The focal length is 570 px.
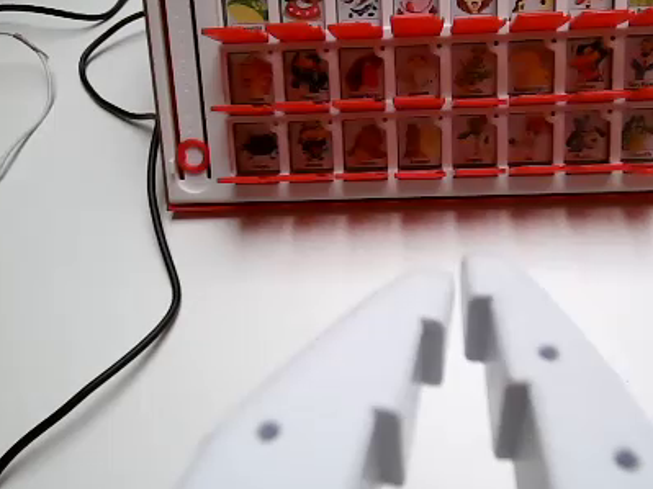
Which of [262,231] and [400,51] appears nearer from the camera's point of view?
[400,51]

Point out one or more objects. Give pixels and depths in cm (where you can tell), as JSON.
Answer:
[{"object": "black cable", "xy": [153, 336]}, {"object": "game board", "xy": [436, 23], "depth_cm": 28.3}]

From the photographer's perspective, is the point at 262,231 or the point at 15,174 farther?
the point at 15,174

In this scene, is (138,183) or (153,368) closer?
(153,368)

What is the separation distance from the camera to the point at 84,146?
39.7 cm

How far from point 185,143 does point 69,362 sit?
129mm

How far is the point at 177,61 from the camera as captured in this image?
324 millimetres

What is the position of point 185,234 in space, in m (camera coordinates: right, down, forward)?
(-0.081, -0.006, 0.342)

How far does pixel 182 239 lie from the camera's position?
34.1 cm

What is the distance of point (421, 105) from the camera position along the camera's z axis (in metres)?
0.30

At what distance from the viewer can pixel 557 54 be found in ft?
0.95

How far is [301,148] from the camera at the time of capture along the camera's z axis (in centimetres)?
33.1

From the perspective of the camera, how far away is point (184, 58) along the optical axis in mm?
323

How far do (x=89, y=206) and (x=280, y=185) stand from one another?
12.1 centimetres

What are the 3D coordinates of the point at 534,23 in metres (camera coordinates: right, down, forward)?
(0.107, -0.115, 0.279)

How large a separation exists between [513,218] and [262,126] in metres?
0.15

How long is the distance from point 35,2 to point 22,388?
0.36 meters

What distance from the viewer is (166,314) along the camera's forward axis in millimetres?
307
